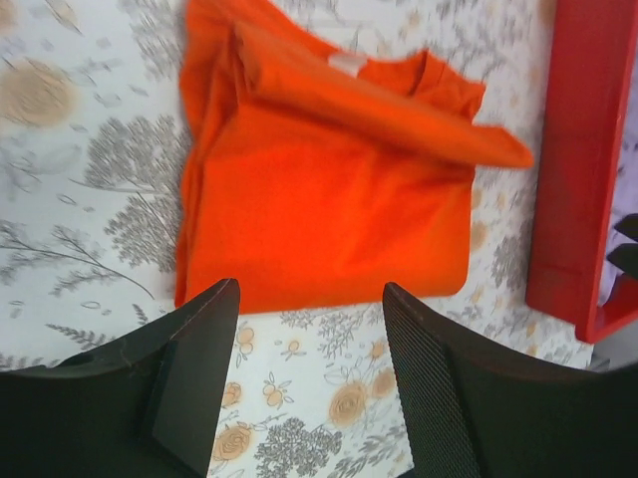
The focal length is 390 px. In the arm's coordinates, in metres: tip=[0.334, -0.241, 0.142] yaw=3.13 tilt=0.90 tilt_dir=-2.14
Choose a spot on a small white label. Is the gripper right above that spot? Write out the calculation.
Small white label: at (351, 64)
Spot straight below the gripper: (221, 254)
Gap right in the picture ~ 0.098 m
Gap up in the picture ~ 0.120 m
Picture right, in the arm's axes = (cos(yaw), sin(yaw)) = (cos(3.13), sin(3.13)) = (-1.000, 0.012)
Picture up, in the arm's axes = (-sin(yaw), cos(yaw)) = (-0.012, -1.000)
Move = gap right * picture right + gap up * picture up = 0.098 * (-1.000, 0.012) + 0.120 * (-0.012, -1.000) = (-0.099, -0.119) m
Goal = tip + move = (0.334, -0.241) + (-0.099, -0.119) = (0.235, -0.360) m
Distance to move = sqrt((-0.099)**2 + (-0.119)**2) = 0.155 m
Lined up (within 0.02 m)? 0.155 >= 0.02, so no
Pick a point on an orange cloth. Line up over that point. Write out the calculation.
Orange cloth: at (326, 186)
Spot straight below the gripper: (221, 254)
Gap right in the picture ~ 0.070 m
Gap up in the picture ~ 0.038 m
Picture right, in the arm's axes = (cos(yaw), sin(yaw)) = (cos(3.13), sin(3.13)) = (-1.000, 0.012)
Picture up, in the arm's axes = (-sin(yaw), cos(yaw)) = (-0.012, -1.000)
Move = gap right * picture right + gap up * picture up = 0.070 * (-1.000, 0.012) + 0.038 * (-0.012, -1.000) = (-0.070, -0.037) m
Goal = tip + move = (0.334, -0.241) + (-0.070, -0.037) = (0.264, -0.278) m
Distance to move = sqrt((-0.070)**2 + (-0.037)**2) = 0.079 m
Lined up before the move (within 0.02 m)? 0.079 >= 0.02, so no
